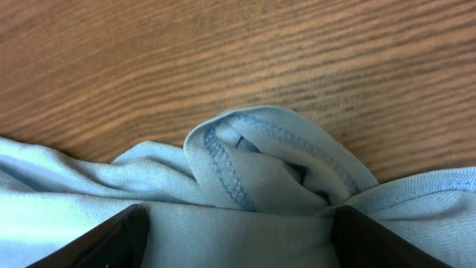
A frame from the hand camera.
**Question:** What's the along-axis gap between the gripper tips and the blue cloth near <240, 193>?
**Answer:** 1.2 centimeters along the approach axis.

